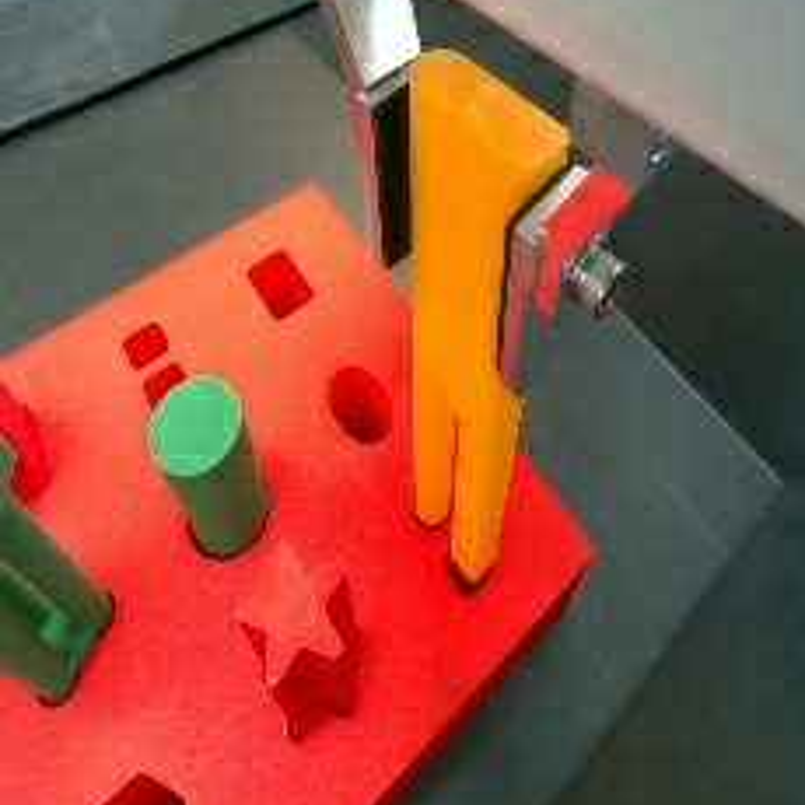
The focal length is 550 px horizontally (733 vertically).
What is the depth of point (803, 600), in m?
0.241
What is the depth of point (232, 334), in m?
0.276
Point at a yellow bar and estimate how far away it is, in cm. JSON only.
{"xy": [484, 152], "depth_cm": 11.2}
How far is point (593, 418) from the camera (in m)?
0.325
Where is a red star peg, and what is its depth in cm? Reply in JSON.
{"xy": [299, 624], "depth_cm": 16.5}
